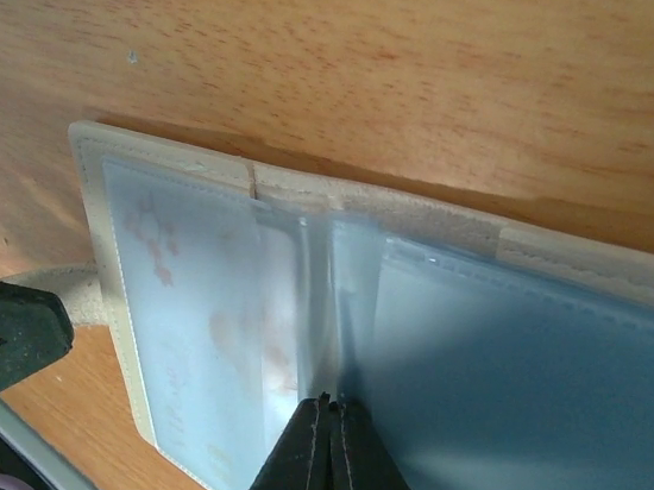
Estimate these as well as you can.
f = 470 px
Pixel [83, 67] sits 0.10 m from the camera.
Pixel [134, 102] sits 0.10 m from the camera.
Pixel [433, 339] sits 0.07 m from the camera.
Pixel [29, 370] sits 0.12 m from the camera.
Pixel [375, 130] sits 0.07 m from the camera.
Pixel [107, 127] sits 0.11 m from the camera.
